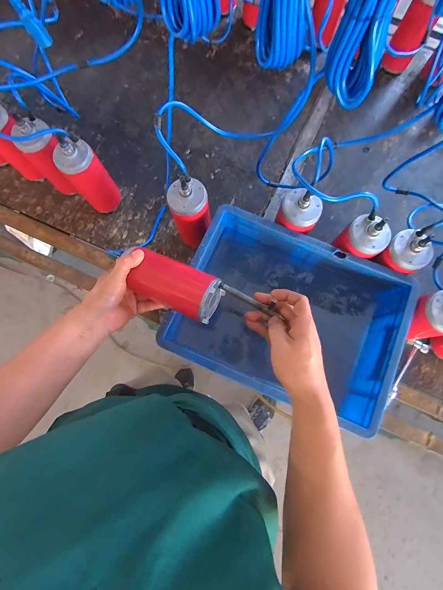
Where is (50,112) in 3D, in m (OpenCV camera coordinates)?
(-0.479, -0.512, 0.799)

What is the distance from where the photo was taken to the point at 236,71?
2.600ft

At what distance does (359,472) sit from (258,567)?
1.272 m

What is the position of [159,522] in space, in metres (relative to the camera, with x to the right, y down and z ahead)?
(-0.047, 0.171, 0.214)

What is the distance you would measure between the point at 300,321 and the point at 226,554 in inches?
10.18

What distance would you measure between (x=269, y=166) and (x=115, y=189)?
0.383 meters

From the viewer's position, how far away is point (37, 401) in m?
0.387

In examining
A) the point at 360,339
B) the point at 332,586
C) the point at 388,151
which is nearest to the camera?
the point at 332,586

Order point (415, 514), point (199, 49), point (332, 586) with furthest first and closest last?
point (415, 514)
point (199, 49)
point (332, 586)

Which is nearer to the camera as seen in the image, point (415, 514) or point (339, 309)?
point (339, 309)

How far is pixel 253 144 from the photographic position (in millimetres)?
736

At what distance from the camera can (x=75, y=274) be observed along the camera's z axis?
704 millimetres

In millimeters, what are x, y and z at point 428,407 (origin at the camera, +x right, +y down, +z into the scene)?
(439, 240, 607)

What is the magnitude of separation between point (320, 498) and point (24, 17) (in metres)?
0.749

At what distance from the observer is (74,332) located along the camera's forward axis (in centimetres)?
42.0

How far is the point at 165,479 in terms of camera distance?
25.2cm

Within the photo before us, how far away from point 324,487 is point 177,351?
0.286 meters

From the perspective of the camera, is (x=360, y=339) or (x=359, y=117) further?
(x=359, y=117)

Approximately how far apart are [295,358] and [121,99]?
2.686 feet

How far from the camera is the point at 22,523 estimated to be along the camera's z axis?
190 millimetres

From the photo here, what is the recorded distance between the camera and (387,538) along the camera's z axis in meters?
1.191

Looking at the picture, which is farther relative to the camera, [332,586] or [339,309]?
[339,309]

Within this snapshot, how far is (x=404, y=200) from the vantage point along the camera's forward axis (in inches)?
27.40
